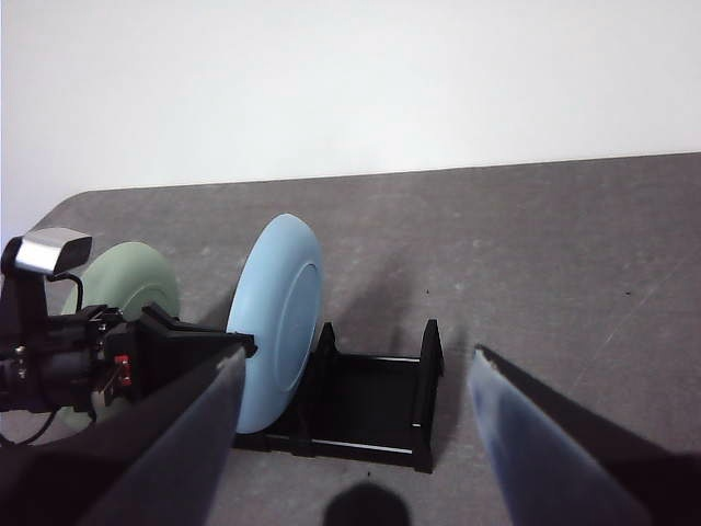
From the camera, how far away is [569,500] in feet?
0.279

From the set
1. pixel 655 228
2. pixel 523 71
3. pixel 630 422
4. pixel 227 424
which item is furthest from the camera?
pixel 523 71

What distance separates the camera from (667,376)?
1.555ft

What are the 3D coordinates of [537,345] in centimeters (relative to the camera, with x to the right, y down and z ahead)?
(19.1, 9.0, 53.0)

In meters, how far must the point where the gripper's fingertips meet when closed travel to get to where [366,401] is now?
0.400

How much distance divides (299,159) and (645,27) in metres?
0.551

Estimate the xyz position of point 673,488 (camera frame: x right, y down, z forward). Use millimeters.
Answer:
(39, 28, 62)

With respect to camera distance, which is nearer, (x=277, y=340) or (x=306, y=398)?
(x=277, y=340)

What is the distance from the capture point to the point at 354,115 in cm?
80.8

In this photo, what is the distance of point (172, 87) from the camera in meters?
0.844

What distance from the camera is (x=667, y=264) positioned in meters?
0.575

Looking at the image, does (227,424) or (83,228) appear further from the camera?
(83,228)

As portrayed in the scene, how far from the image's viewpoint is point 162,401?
0.096 m

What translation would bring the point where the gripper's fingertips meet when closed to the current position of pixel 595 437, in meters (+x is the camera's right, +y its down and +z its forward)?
(0.040, 0.004, -0.049)

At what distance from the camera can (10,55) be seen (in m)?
0.860

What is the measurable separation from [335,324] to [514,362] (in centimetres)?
21.6

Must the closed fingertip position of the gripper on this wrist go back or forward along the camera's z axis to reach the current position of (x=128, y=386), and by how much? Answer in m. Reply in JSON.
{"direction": "forward", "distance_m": 0.229}

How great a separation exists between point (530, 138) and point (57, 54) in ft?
2.631

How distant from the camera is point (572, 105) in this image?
730 millimetres

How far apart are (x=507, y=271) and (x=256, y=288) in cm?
36.1

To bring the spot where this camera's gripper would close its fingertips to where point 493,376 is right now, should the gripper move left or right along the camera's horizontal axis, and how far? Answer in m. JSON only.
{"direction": "right", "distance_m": 0.031}

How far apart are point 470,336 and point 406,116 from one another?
0.398 m

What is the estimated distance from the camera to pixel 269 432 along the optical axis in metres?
0.489

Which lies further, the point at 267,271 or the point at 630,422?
the point at 630,422

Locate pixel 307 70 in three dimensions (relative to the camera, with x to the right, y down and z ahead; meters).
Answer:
(-0.082, -0.300, 0.778)

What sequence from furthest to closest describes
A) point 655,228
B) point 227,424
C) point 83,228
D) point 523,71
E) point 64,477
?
point 83,228 → point 523,71 → point 655,228 → point 227,424 → point 64,477

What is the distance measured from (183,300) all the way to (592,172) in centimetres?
62.8
